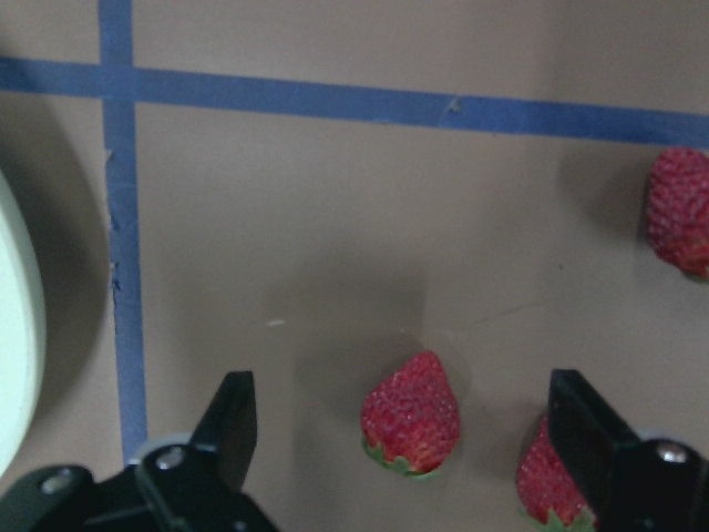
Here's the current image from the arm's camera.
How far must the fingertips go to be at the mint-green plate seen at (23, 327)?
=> roughly 11.7 centimetres
